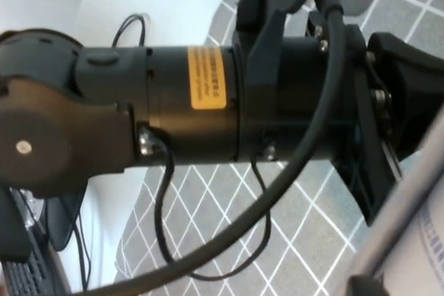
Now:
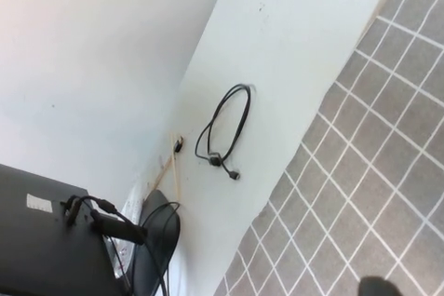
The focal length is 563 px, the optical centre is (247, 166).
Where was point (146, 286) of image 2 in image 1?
[61, 231]
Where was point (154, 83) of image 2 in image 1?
[49, 23]
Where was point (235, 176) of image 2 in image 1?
hidden
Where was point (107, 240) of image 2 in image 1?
[14, 191]
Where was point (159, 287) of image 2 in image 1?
[73, 232]
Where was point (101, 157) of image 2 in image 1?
hidden
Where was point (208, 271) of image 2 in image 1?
[117, 207]
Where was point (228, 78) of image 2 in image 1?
[122, 10]
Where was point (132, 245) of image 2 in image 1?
hidden
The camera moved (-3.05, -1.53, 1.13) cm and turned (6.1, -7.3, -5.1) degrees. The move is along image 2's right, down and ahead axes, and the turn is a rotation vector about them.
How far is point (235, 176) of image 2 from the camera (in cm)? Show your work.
Match in image 1: hidden, so can't triangulate
Depth ~ 75.2 cm
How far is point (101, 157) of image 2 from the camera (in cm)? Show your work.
Match in image 1: hidden, so can't triangulate
Depth ~ 146.1 cm
